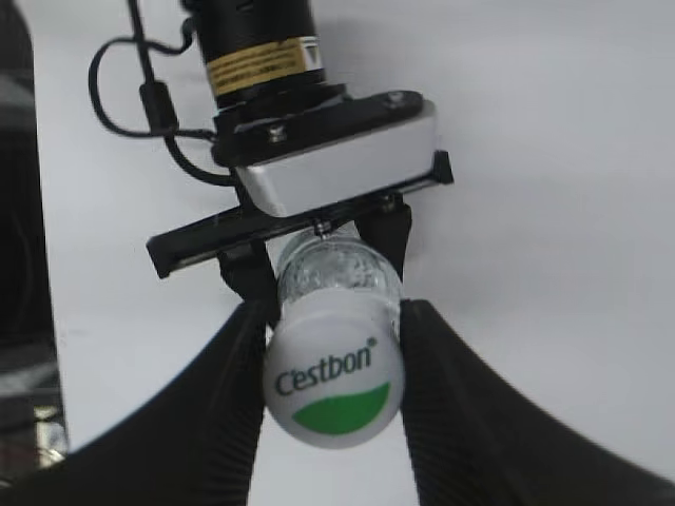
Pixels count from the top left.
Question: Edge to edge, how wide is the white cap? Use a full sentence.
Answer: The estimated width of the white cap is 2.8 centimetres.

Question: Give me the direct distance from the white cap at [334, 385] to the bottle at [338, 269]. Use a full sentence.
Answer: The estimated distance from the bottle to the white cap is 12.7 centimetres.

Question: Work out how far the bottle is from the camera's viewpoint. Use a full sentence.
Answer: The estimated depth of the bottle from the camera is 22.8 centimetres.

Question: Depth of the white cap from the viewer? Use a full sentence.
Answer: The estimated depth of the white cap from the camera is 10.2 centimetres.

